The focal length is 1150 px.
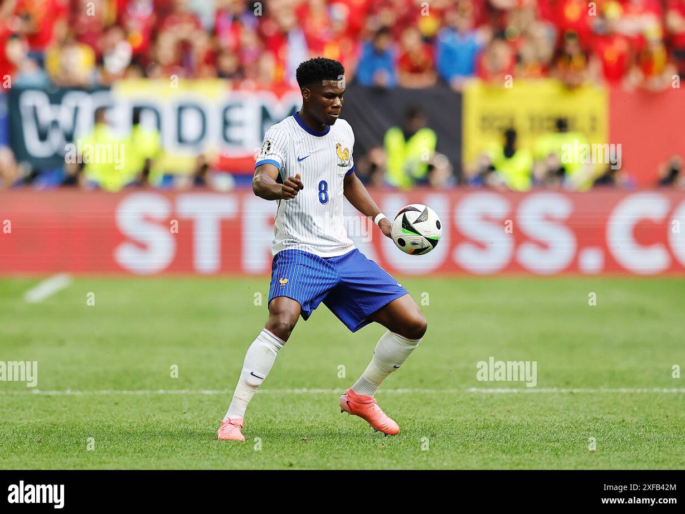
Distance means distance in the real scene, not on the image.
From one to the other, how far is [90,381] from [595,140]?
10481mm

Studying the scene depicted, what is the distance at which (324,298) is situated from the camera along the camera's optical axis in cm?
720

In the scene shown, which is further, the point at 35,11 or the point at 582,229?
the point at 35,11

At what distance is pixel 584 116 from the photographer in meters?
17.5

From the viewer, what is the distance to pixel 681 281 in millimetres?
15916

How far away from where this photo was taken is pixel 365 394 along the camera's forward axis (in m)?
7.37

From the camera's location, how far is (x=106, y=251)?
16.3 m

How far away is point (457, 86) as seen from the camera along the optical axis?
692 inches

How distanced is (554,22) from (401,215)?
13.6m

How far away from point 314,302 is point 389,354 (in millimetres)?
645

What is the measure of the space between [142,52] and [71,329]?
24.7ft

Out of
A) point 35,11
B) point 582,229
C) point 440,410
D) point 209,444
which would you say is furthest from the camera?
point 35,11

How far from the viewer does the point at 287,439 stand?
707 cm

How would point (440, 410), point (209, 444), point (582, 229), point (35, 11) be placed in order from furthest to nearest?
point (35, 11) > point (582, 229) > point (440, 410) > point (209, 444)

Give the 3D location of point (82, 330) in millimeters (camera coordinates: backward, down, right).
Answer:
(-12213, 778, -2762)

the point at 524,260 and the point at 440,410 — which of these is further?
the point at 524,260

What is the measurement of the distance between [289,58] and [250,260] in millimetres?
3910

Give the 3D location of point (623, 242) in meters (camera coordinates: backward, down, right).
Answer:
(-16.34, -0.21, 3.99)

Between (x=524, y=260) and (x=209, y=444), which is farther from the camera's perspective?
(x=524, y=260)

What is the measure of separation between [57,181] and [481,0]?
7948 millimetres

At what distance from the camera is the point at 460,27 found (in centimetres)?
1864

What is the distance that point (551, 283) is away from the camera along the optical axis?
15822 millimetres
